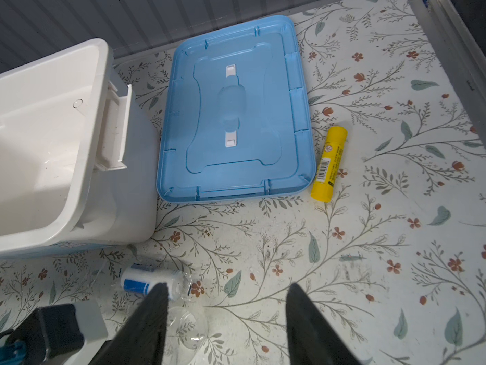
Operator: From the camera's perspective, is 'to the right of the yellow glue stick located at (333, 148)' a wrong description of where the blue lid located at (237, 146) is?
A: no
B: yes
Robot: B
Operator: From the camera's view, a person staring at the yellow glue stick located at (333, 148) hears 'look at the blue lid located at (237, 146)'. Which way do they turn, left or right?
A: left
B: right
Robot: A
